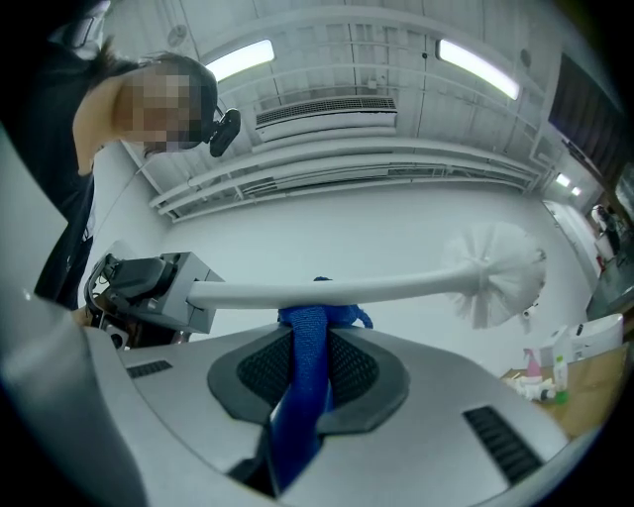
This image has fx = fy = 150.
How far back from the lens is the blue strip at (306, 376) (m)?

That's 0.081 m.

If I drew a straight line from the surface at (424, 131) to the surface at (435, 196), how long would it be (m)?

They're about 0.757 m apart.

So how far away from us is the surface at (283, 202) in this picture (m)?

Looks like 1.591 m.

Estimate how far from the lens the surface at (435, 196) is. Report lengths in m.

I'd say 1.302 m.

